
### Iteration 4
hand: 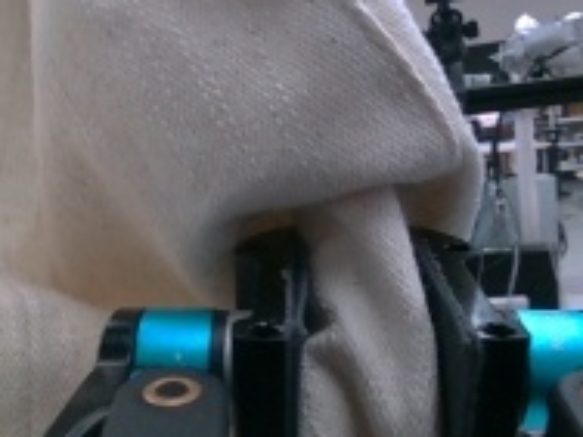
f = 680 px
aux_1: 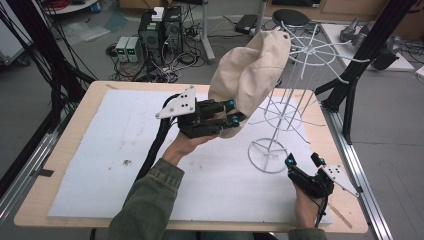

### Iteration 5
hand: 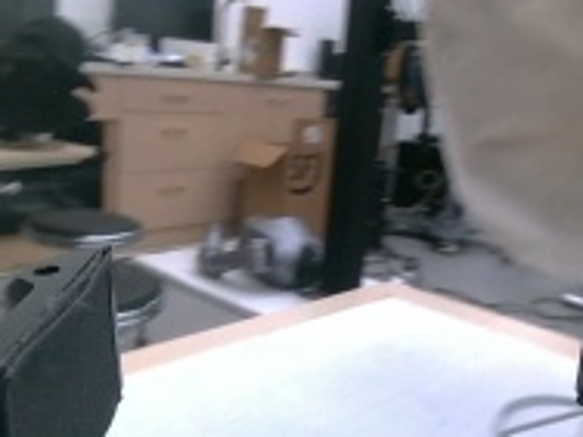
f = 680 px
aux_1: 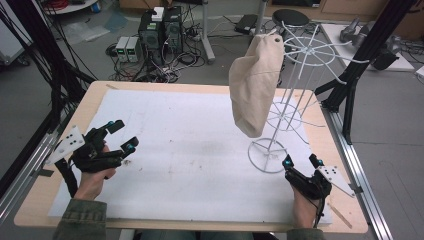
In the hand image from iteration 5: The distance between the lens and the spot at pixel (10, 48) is 164.2 cm.
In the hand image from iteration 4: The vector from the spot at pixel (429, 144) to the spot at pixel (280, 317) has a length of 3.3 cm.
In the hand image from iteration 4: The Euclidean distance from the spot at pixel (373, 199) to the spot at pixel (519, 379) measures 3.1 cm.
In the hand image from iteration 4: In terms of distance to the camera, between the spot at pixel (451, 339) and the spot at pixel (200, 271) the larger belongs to the spot at pixel (200, 271).
